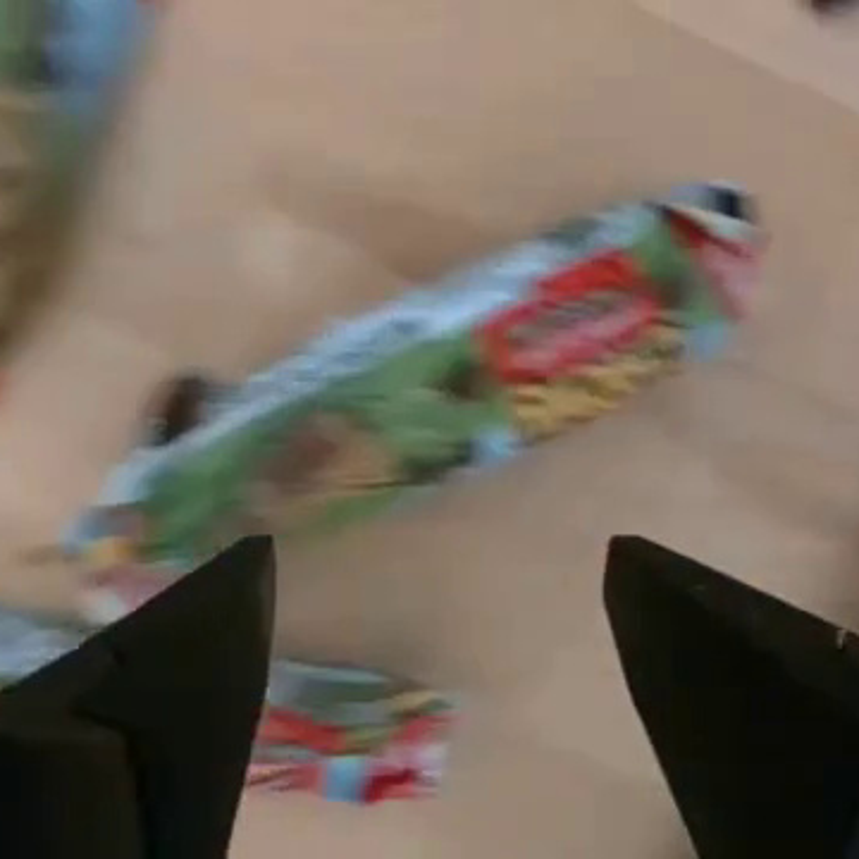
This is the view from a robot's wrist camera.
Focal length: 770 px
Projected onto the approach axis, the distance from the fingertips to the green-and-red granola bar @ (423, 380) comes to four centimetres.
